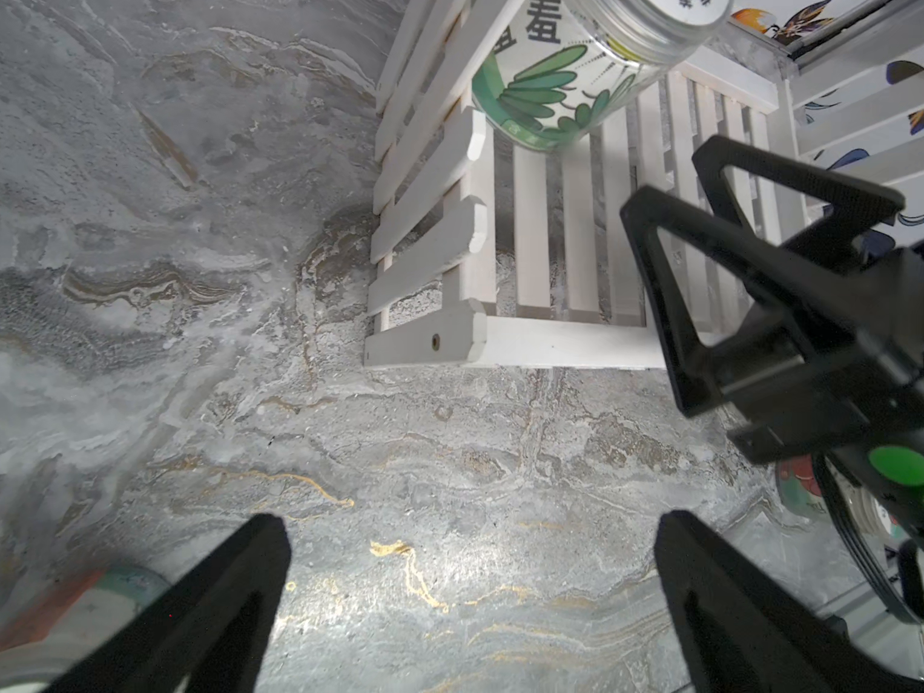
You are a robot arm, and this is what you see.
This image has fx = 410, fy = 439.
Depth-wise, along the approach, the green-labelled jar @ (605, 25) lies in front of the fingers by 0.108 metres.
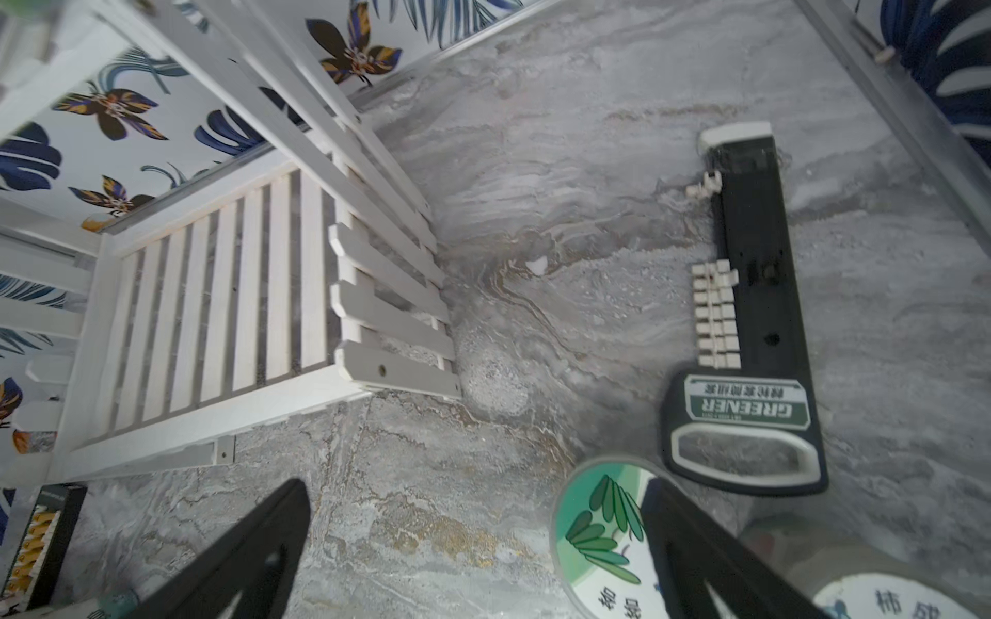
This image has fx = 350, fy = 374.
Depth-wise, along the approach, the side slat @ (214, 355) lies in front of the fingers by 0.151 metres.
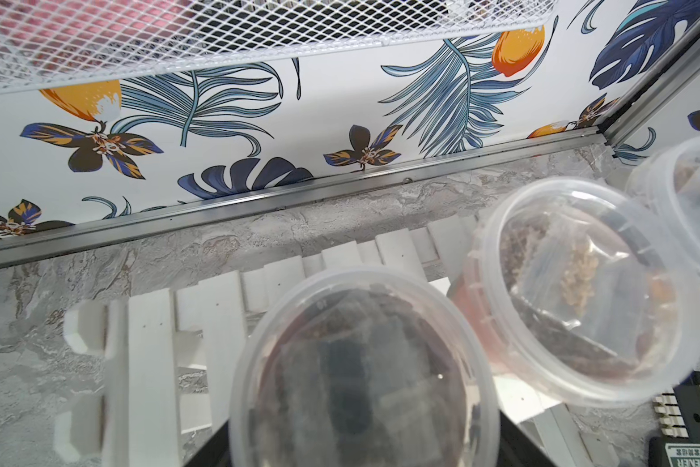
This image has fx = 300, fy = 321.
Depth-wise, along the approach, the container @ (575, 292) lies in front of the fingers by 0.018 metres.
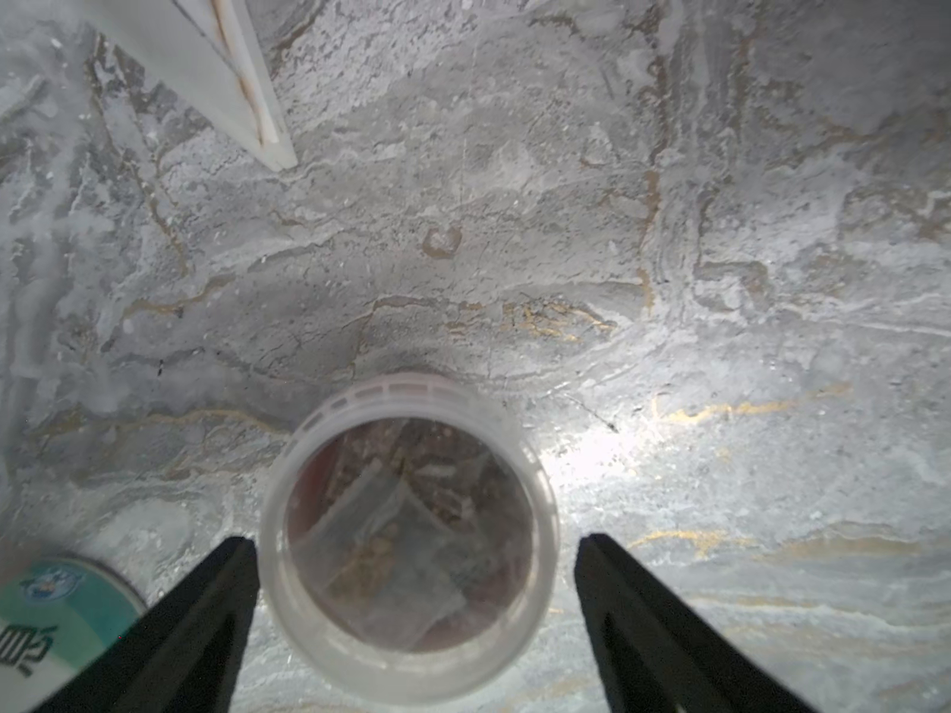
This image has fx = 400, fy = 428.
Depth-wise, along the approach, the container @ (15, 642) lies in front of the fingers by 0.009 metres.
